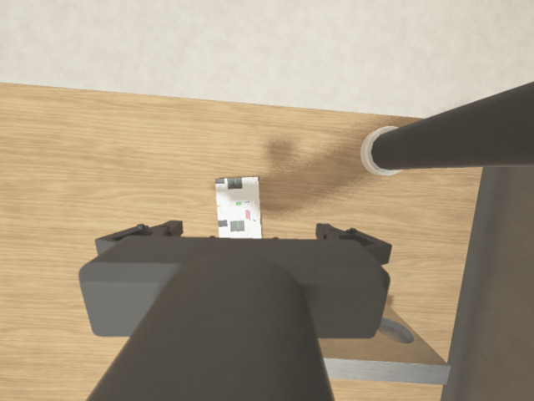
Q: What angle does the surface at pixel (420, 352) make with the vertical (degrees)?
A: Approximately 0 degrees.
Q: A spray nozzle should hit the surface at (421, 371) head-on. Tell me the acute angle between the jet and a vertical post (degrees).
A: Approximately 0 degrees.
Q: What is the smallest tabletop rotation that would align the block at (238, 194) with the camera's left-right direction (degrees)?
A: Approximately 87 degrees.
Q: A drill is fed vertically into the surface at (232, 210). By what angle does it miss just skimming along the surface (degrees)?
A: Approximately 90 degrees.
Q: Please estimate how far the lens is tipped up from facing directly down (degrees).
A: Approximately 7 degrees.
